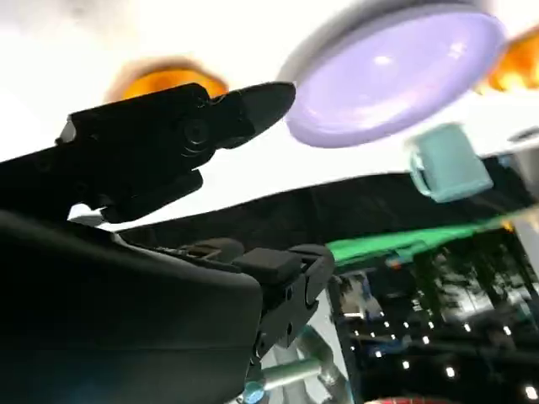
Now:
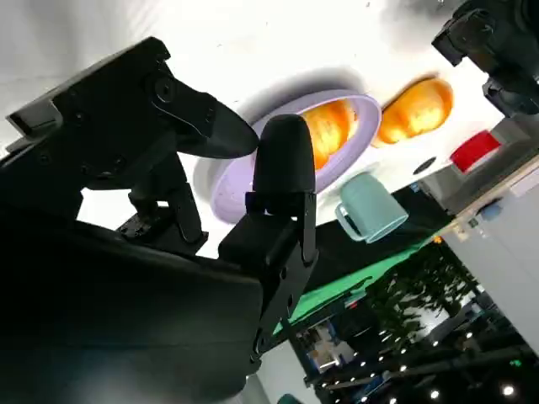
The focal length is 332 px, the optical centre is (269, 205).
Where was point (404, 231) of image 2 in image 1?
[475, 205]
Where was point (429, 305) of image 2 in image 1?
[471, 288]
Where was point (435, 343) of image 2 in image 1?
[468, 327]
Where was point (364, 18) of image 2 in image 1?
out of view
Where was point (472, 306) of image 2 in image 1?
[520, 305]
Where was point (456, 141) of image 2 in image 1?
out of view
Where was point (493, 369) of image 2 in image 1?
[521, 367]
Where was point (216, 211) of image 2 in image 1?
[289, 124]
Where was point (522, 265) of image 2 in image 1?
out of view
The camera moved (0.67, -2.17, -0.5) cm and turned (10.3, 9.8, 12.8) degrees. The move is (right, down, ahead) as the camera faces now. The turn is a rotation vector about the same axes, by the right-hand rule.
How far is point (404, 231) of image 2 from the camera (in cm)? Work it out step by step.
In image 1: (475, 205)
Lens distortion: small
Corrected for the turn = (475, 205) rotated by (-10.3, -9.8, -12.8) degrees = (406, 226)
Parallax in y = 226 − 231 = -5 px, too small to triangulate
Estimated depth ≈ 109.8 cm
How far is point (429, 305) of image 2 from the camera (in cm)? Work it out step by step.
In image 1: (471, 288)
Lens distortion: small
Corrected for the turn = (471, 288) rotated by (-10.3, -9.8, -12.8) degrees = (426, 304)
Parallax in x = 426 − 429 = -3 px, too small to triangulate
Estimated depth ≈ 399.2 cm
